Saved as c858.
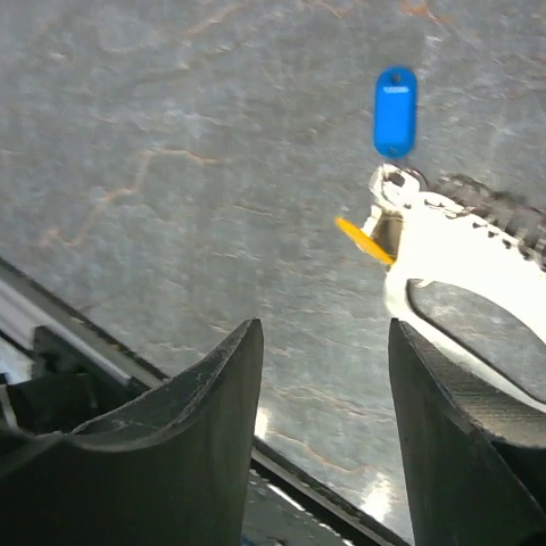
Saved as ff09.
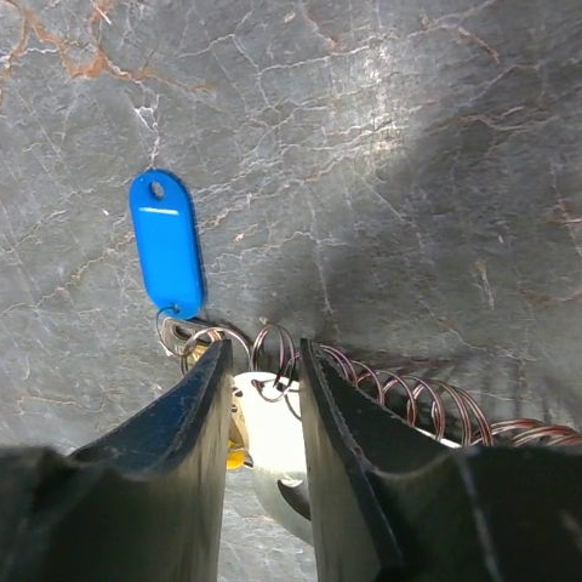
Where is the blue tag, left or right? left
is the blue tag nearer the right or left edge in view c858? right
